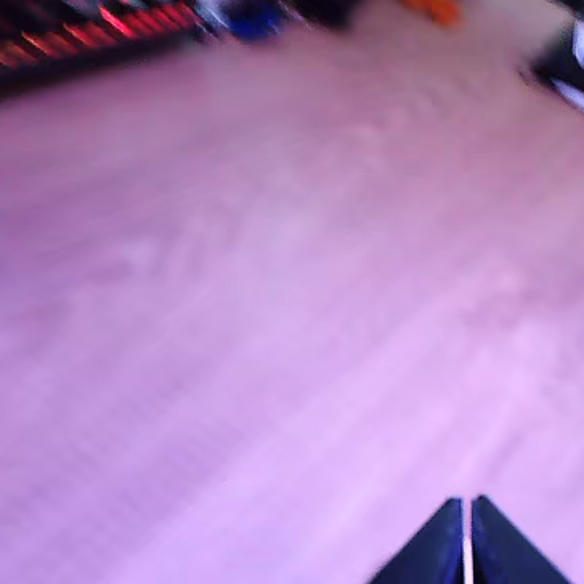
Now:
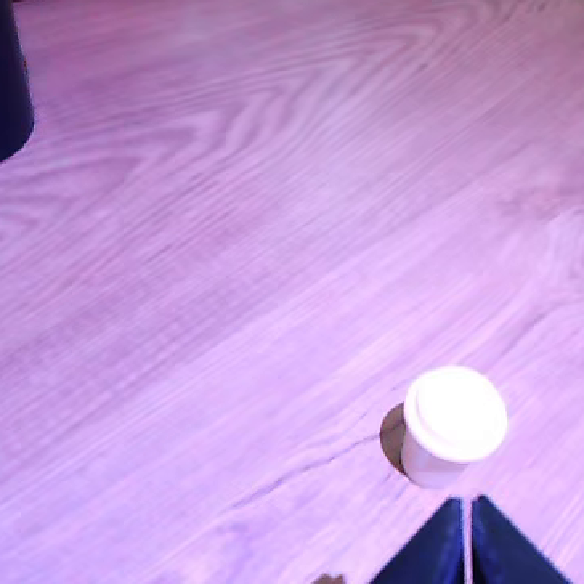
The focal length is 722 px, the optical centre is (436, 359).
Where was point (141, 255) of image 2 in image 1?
[81, 421]
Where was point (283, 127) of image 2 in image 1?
[229, 251]
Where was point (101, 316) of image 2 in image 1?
[38, 504]
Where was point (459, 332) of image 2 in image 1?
[438, 472]
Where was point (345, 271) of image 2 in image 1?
[310, 414]
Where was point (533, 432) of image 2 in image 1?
hidden
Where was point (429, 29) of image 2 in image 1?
[369, 129]
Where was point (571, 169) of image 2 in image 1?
[531, 271]
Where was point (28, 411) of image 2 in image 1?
out of view
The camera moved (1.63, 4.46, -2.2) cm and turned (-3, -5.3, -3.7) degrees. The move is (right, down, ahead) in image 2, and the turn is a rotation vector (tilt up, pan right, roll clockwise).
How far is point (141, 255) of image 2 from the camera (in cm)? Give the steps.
In image 1: (81, 421)
Lens distortion: small
Without the rotation = (81, 421) rotated by (3, 5.3, 3.7) degrees = (159, 361)
Shift in y = 361 - 255 = 106 px
Pixels from centre = 361 - 359 = 2 px
Depth = (focal length * move down - pixels from centre * move ahead) / shift = (722 * 4.46 - 2 * (-2.2)) / 106 = (3220.12 - (-4.4)) / 106 = 3224.52 / 106 = 30.4 cm
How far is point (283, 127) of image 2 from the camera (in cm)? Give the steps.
In image 1: (229, 251)
Lens distortion: small
Without the rotation = (229, 251) rotated by (3, 5.3, 3.7) degrees = (306, 204)
Shift in y = 204 - 127 = 77 px
Pixels from centre = 204 - 359 = -155 px
Depth = (focal length * move down - pixels from centre * move ahead) / shift = (722 * 4.46 - (-155) * (-2.2)) / 77 = (3220.12 - 341) / 77 = 2879.12 / 77 = 37.4 cm
